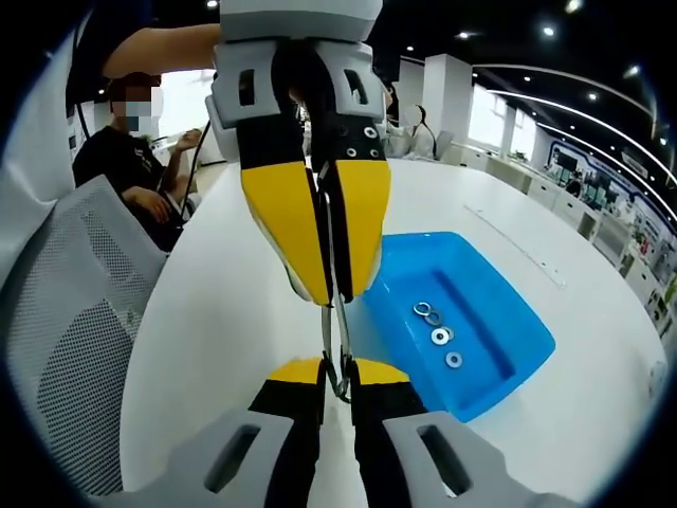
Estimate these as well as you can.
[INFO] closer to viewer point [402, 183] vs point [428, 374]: Point [428, 374]
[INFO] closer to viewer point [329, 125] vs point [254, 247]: Point [329, 125]
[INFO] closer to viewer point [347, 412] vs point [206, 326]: Point [347, 412]
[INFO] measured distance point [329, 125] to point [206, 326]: 7.5 inches
